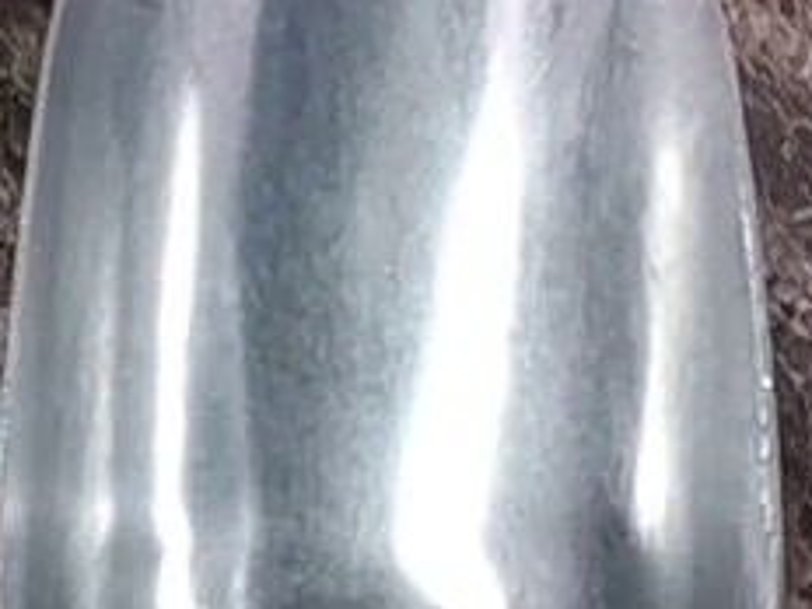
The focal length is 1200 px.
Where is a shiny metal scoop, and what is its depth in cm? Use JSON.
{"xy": [393, 470], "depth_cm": 8.9}
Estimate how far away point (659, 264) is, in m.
0.093
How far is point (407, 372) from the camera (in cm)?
9.0
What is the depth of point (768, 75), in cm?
35.3
